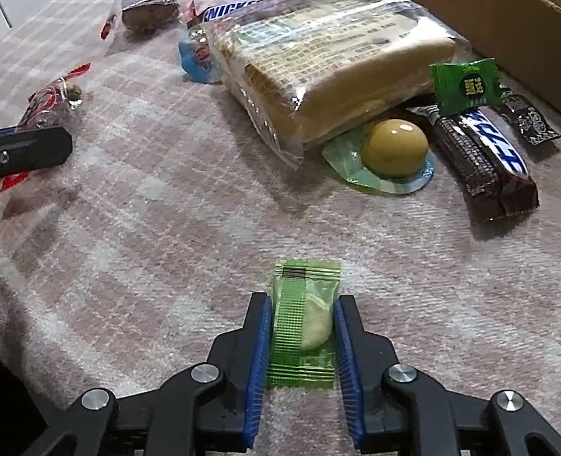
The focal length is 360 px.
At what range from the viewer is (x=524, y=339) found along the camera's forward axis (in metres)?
0.11

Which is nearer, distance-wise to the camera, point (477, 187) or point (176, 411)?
point (176, 411)

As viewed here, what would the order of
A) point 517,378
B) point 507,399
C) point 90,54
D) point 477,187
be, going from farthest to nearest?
point 90,54 → point 477,187 → point 517,378 → point 507,399

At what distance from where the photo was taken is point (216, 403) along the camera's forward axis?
0.239ft

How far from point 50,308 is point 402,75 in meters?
0.19

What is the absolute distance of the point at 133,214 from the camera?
15.3 centimetres

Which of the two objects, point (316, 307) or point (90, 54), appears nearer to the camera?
point (316, 307)

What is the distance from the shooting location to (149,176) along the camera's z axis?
16.2 centimetres

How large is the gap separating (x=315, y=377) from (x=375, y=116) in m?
0.12

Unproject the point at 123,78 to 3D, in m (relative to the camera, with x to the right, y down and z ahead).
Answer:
(-0.104, -0.096, 0.205)

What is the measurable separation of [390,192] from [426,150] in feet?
0.08

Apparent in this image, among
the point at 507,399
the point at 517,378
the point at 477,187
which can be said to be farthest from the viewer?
the point at 477,187

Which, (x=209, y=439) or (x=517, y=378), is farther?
(x=517, y=378)

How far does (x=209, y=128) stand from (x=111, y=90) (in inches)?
3.34

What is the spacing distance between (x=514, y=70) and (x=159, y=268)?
239 mm

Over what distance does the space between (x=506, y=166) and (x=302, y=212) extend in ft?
0.30

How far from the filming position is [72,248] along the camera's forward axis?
14.6 cm

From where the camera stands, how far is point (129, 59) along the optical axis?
8.55 inches

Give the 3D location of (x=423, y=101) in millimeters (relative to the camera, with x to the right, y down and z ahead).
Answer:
(72, -63, 163)

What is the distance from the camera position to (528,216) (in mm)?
139

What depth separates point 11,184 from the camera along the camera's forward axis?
6.24 inches

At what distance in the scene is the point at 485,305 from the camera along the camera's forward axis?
4.81 inches

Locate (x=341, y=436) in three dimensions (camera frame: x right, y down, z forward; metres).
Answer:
(0.019, 0.070, 0.105)
